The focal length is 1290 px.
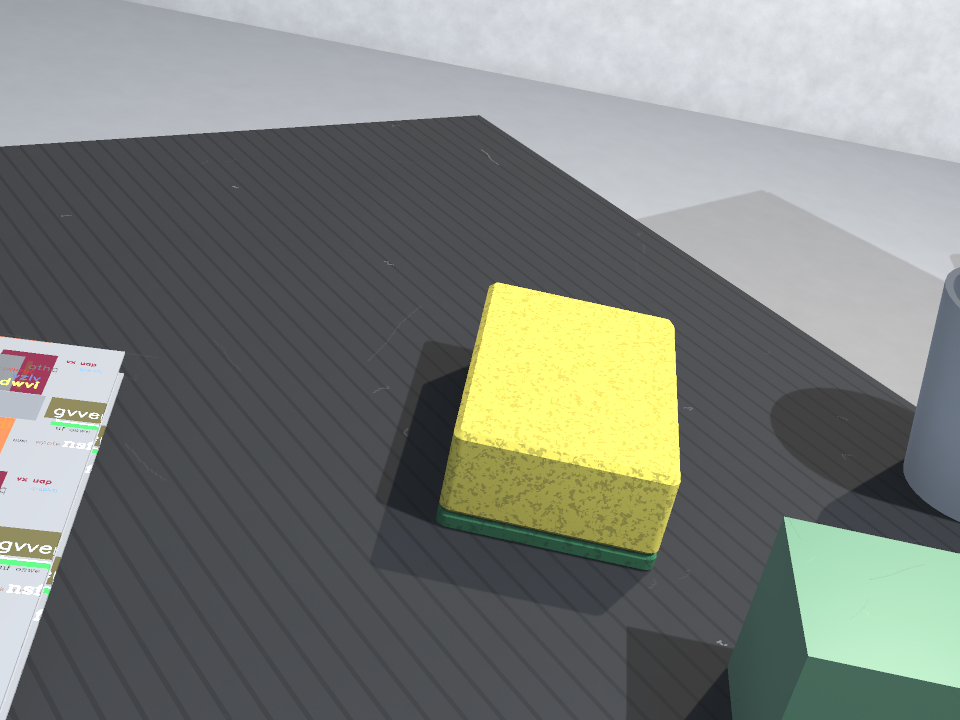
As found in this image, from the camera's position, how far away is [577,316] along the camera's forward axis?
0.49m

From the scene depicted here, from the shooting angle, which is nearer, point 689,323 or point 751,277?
point 689,323

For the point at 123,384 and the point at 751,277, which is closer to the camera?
the point at 123,384

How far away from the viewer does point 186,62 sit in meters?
2.91

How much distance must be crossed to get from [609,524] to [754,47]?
2.98m

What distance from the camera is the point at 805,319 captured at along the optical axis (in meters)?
2.34

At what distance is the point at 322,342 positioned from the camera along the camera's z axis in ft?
1.68

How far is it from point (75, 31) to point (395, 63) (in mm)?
753

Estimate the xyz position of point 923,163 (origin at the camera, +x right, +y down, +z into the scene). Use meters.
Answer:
(1.122, -0.497, 3.266)

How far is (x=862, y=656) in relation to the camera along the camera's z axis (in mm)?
315

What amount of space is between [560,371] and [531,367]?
0.01m

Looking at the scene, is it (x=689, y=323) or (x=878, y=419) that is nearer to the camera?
(x=878, y=419)

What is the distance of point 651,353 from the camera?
18.62 inches

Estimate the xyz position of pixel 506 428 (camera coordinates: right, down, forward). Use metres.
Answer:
(0.008, 0.022, 0.411)

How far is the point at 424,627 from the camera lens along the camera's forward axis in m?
0.38

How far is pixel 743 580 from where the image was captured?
16.84 inches

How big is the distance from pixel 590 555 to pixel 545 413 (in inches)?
1.91
